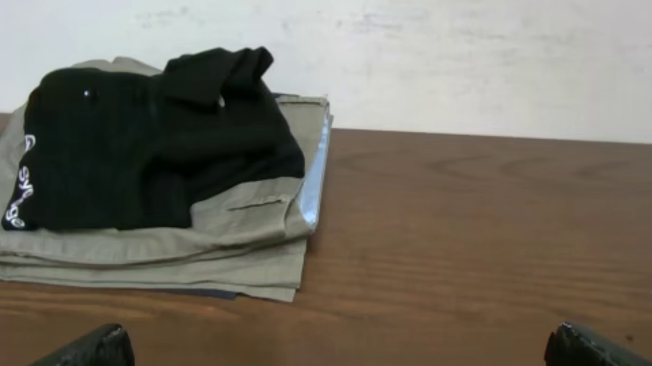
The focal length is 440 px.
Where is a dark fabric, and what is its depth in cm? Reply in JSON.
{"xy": [143, 143], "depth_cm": 33.6}
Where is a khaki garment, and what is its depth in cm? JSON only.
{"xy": [237, 253], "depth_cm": 32.4}
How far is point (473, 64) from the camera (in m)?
0.57
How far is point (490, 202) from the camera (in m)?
0.48
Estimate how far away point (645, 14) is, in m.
0.55
